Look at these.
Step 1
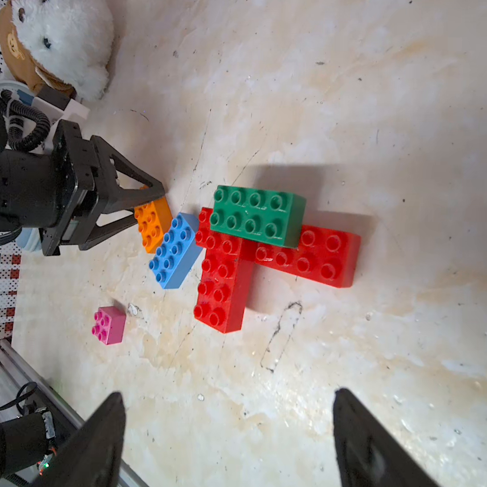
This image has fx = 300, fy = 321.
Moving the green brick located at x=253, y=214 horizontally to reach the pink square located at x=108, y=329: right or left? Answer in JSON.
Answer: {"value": "left"}
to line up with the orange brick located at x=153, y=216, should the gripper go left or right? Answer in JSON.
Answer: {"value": "left"}
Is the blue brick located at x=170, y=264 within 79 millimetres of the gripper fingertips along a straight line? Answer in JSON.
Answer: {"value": false}
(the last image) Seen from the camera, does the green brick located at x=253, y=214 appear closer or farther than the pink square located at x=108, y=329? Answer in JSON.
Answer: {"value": "closer"}
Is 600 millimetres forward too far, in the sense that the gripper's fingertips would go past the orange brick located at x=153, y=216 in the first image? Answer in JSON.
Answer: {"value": true}
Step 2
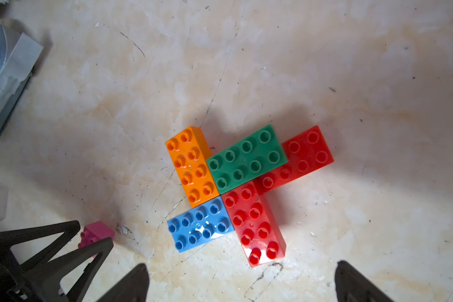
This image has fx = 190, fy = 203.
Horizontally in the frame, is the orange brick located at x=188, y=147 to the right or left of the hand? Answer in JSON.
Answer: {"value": "left"}
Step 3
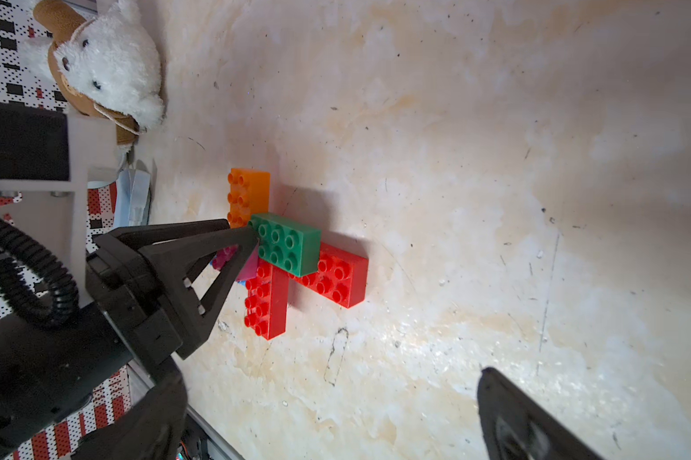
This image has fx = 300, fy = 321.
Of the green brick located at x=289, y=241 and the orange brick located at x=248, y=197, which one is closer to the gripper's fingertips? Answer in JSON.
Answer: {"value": "green brick"}
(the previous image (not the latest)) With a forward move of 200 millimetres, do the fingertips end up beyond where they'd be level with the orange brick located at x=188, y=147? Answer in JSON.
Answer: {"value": true}
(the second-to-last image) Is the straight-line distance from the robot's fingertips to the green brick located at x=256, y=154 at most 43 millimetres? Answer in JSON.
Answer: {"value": false}
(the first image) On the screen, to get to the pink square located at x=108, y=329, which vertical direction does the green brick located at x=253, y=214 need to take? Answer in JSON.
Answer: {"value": "down"}
